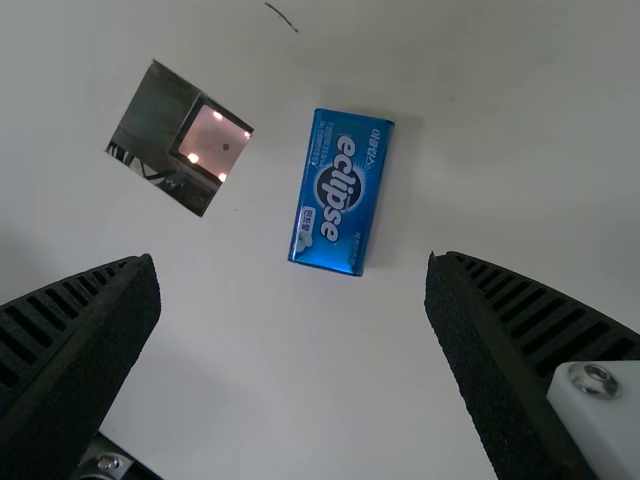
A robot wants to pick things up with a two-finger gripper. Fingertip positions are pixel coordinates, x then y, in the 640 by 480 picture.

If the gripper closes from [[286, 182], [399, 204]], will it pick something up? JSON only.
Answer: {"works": true}

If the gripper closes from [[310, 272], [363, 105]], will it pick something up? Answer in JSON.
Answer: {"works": true}

